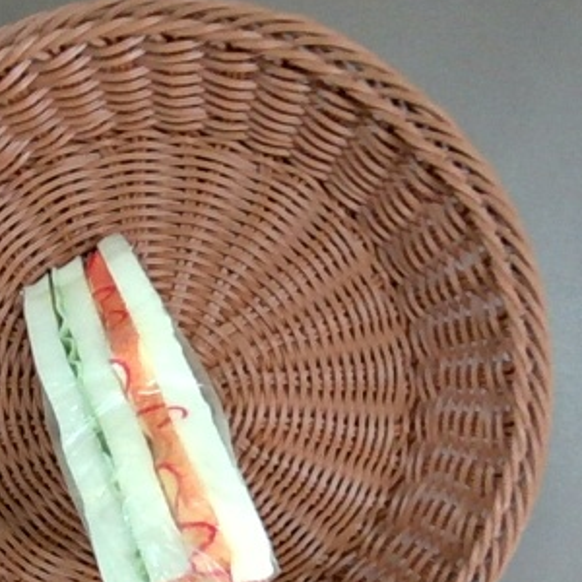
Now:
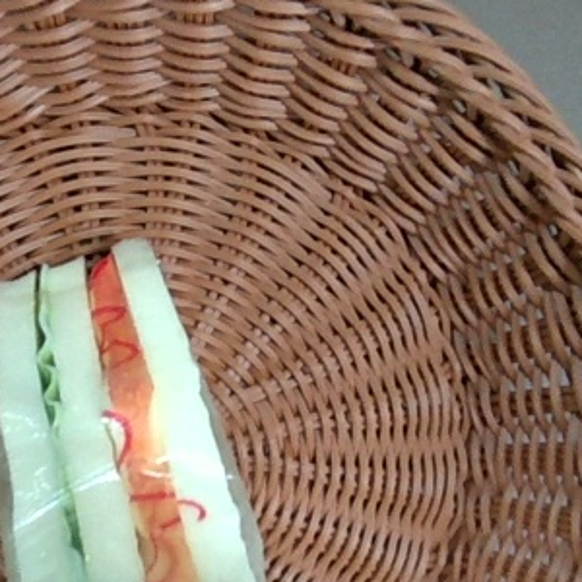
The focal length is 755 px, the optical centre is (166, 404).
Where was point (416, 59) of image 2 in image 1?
[283, 59]
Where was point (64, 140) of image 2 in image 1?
[50, 173]
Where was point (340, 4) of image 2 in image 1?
[217, 36]
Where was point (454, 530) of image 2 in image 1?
[412, 403]
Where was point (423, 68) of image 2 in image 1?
[291, 65]
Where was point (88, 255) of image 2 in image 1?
[83, 253]
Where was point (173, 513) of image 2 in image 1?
[165, 415]
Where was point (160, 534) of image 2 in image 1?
[158, 431]
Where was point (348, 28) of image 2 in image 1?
[229, 49]
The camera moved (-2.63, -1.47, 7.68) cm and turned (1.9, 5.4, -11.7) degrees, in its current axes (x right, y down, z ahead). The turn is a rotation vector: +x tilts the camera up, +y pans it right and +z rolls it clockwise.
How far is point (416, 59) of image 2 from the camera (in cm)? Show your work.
Same point in image 1: (283, 59)
Lens distortion: small
Without the rotation = (283, 59) rotated by (-1.9, -5.4, 11.7) degrees = (273, 116)
Parallax in x = 273 − 416 = -143 px
Pixels from centre = 273 − 166 = 107 px
Depth = (focal length × move right − pixels from centre × move ahead) ÷ parallax = (755 × (-2.63) − 107 × 7.68) ÷ (-143) = (-1985.65 − 821.76) ÷ (-143) = -2807.41 ÷ (-143) = 19.6 cm
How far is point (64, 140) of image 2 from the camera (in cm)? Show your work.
Same point in image 1: (50, 173)
Lens distortion: small
Without the rotation = (50, 173) rotated by (-1.9, -5.4, 11.7) degrees = (25, 170)
Parallax in x = 25 − 64 = -39 px
Pixels from centre = 25 − 166 = -141 px
Depth = (focal length × move right − pixels from centre × move ahead) ÷ parallax = (755 × (-2.63) − (-141) × 7.68) ÷ (-39) = (-1985.65 − (-1082.88)) ÷ (-39) = -902.77 ÷ (-39) = 23.1 cm
